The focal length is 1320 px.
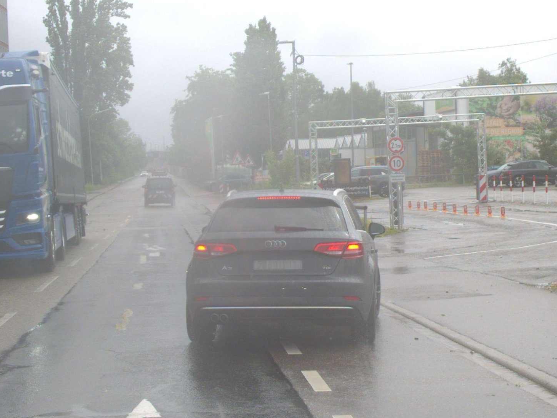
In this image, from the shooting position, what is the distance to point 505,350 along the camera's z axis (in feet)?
37.3

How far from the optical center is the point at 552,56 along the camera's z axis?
14.5 m

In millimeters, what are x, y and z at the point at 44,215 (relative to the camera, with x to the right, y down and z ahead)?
(-4030, 118, 22583)

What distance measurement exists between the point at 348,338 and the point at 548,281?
294 inches

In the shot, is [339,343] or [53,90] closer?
[339,343]

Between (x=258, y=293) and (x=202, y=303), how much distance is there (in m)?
0.52

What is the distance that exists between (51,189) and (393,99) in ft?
42.8

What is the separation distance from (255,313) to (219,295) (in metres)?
0.35

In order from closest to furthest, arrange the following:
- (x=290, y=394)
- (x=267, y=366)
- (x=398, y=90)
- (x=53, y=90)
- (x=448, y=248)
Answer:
1. (x=290, y=394)
2. (x=267, y=366)
3. (x=53, y=90)
4. (x=448, y=248)
5. (x=398, y=90)

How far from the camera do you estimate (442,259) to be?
2356 cm

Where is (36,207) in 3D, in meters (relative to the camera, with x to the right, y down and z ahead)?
(-4.14, -0.03, 22.46)

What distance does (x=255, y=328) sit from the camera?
37.5ft

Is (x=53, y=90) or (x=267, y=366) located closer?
(x=267, y=366)

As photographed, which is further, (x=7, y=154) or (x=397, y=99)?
(x=397, y=99)

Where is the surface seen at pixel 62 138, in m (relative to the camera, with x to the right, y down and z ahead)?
(-4.14, -1.34, 25.18)

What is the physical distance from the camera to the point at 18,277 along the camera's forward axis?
22206 mm

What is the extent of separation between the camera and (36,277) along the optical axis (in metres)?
22.1

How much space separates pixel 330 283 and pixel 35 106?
1280cm

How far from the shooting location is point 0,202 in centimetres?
2238

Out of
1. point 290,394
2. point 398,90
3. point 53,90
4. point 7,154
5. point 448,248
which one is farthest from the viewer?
point 398,90

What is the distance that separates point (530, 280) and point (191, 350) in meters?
8.02

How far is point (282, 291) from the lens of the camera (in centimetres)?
1132

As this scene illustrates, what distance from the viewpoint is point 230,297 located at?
11.3m
